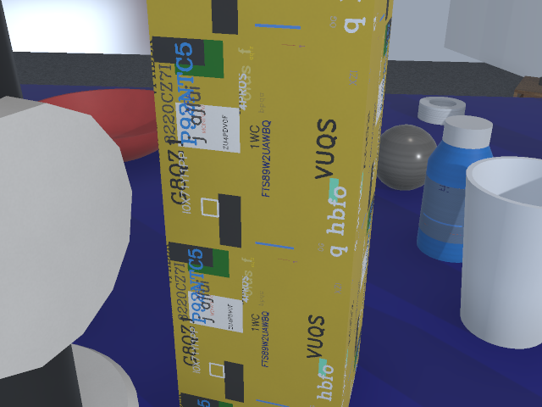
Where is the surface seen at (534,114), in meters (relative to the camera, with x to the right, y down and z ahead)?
(0.324, -0.109, 0.707)

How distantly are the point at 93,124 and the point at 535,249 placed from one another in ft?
0.716

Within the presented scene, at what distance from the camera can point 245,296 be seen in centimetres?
22.3

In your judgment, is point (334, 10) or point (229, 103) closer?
point (334, 10)

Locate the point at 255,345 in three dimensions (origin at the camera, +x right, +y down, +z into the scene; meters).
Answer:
(-0.006, 0.057, 0.232)

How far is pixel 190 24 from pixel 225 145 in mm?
41

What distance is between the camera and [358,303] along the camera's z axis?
0.845 ft

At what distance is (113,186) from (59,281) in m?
0.035

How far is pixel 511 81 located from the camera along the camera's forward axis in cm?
418.2

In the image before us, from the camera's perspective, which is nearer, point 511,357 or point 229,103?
point 229,103

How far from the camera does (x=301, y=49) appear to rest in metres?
0.176

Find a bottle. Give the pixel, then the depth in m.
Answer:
(450, 186), 0.377 m

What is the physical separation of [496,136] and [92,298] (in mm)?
548

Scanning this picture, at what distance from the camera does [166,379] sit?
0.296 m

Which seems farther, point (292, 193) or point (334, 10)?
point (292, 193)

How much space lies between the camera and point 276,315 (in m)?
0.222

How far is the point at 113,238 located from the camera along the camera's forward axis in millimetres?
196

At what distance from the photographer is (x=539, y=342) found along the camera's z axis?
12.67 inches
